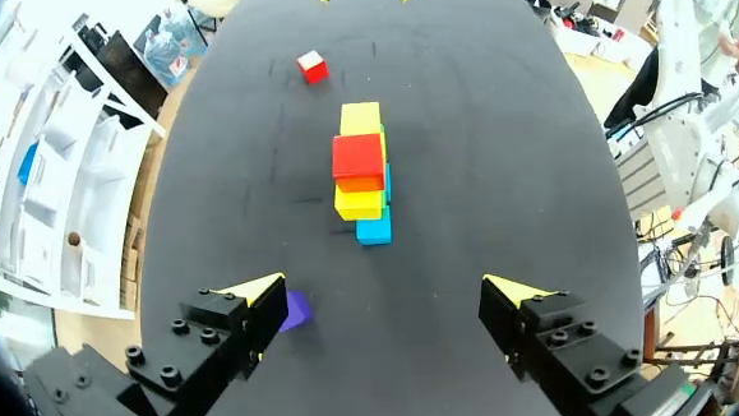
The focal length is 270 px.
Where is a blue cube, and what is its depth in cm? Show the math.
Location: (372, 231)
Edge pixels: (356, 225), (391, 225)
Apparent span = 391 - 356 = 35 px
Real span ≈ 3.1 cm
Depth = focal length · real span / apparent span = 270 · 3.1 / 35 = 23.9 cm
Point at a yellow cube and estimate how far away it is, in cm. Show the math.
Location: (360, 116)
Edge pixels: (341, 118), (380, 118)
Apparent span = 380 - 341 = 39 px
Real span ≈ 3.2 cm
Depth = focal length · real span / apparent span = 270 · 3.2 / 39 = 22.2 cm
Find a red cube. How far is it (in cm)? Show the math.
Location: (358, 152)
Edge pixels: (356, 135), (359, 190)
Apparent span = √((359 - 356)² + (190 - 135)²) = 55 px
Real span ≈ 3.6 cm
Depth = focal length · real span / apparent span = 270 · 3.6 / 55 = 17.7 cm
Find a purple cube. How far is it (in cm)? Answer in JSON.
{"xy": [300, 312], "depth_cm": 21.1}
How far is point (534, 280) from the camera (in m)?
0.235
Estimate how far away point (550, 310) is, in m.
0.062
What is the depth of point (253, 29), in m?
0.429
